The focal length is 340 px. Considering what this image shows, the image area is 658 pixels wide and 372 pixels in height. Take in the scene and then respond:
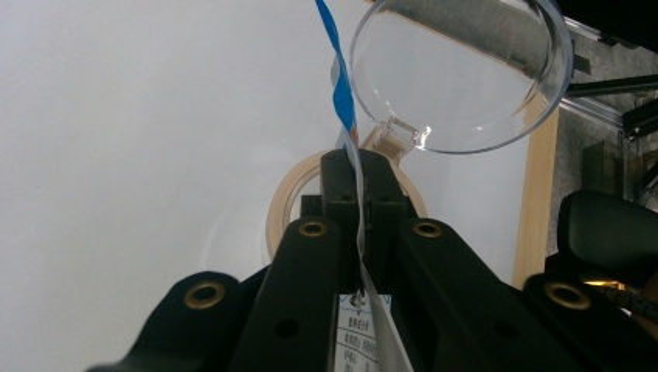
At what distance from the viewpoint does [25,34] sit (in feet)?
0.81

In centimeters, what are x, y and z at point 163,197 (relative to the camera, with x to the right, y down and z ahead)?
(-11.5, 0.8, 23.4)

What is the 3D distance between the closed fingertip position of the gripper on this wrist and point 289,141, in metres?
0.17

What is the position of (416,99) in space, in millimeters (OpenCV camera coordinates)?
(40, -39, 152)

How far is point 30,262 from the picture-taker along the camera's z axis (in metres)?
0.21

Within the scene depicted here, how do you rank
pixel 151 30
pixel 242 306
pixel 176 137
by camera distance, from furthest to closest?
1. pixel 151 30
2. pixel 176 137
3. pixel 242 306

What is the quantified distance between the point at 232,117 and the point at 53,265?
15.2cm

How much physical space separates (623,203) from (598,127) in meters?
1.16

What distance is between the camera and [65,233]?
0.705ft

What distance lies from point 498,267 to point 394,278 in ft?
0.77

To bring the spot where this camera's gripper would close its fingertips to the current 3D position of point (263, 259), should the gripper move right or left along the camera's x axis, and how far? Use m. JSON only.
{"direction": "left", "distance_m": 0.056}

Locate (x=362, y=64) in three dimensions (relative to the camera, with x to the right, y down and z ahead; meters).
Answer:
(0.014, -0.051, 0.139)

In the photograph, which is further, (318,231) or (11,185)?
(11,185)

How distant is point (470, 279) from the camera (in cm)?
6.3

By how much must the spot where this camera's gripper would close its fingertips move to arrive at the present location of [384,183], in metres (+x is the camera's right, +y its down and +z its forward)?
(0.006, -0.003, -0.012)

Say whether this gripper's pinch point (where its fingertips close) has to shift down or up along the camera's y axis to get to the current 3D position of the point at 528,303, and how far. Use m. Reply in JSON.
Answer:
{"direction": "down", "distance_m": 0.020}

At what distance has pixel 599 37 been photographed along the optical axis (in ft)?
4.53

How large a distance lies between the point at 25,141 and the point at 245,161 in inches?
5.73

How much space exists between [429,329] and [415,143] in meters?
0.11

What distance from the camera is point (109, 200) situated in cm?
22.6

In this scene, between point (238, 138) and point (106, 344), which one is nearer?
point (106, 344)

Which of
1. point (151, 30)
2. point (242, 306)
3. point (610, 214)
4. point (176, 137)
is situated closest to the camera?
point (242, 306)

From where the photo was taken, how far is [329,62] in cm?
29.8

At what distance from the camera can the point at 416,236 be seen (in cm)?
7.6

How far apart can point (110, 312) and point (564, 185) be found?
1.33 m

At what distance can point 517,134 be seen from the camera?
0.445 feet

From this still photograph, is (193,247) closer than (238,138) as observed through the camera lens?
Yes
